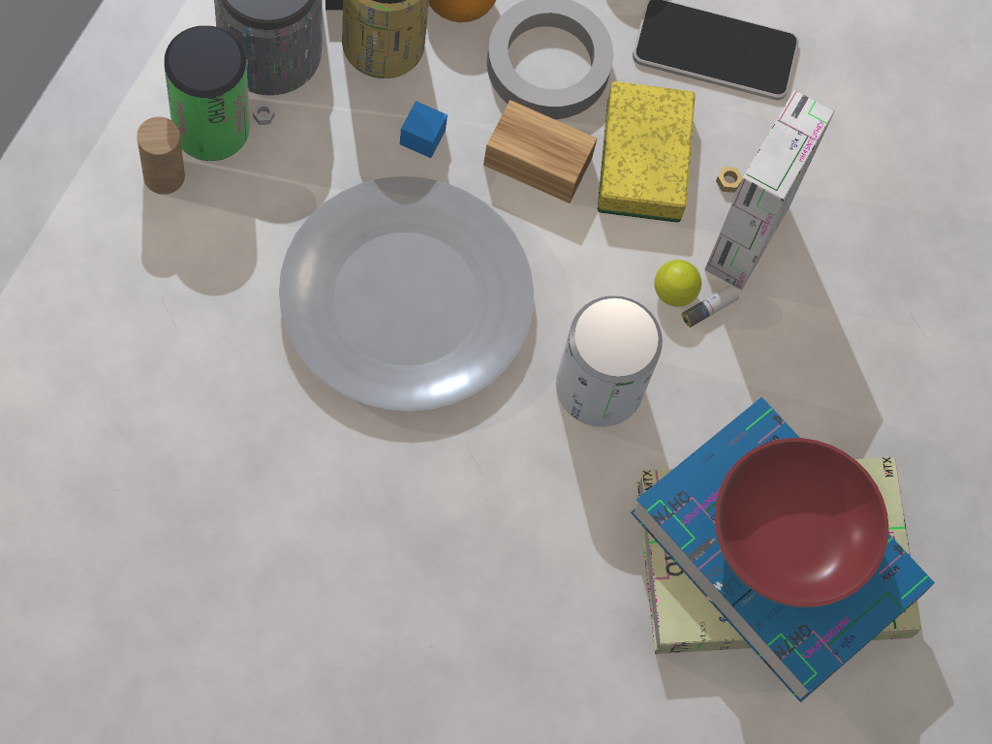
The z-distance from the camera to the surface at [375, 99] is 1.90 m.
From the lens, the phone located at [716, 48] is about 1.93 m away.
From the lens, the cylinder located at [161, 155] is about 1.78 m away.
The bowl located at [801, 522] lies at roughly 1.71 m from the camera.
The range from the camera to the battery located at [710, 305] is 1.84 m.
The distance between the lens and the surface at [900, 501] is 1.77 m.
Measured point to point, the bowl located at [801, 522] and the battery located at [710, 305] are 0.22 m apart.
